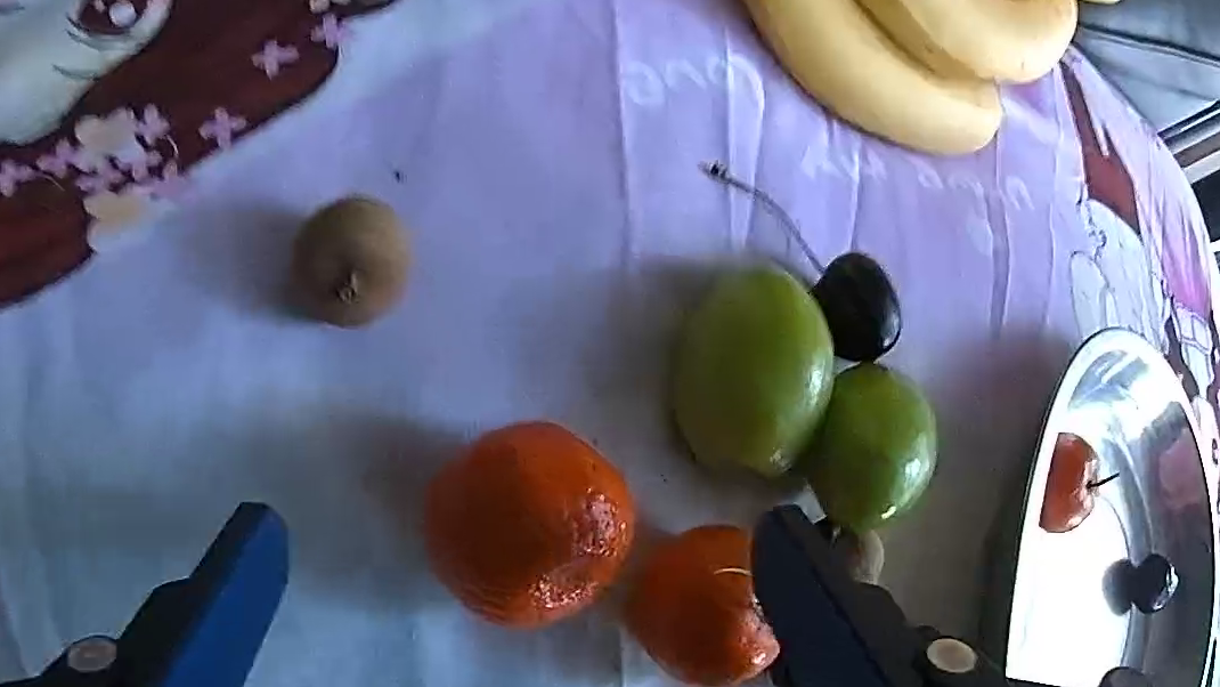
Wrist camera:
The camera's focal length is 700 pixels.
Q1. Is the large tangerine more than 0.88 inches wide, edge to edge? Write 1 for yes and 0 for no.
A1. 1

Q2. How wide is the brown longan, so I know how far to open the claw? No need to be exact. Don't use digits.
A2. one inch

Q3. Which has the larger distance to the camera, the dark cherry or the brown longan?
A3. the dark cherry

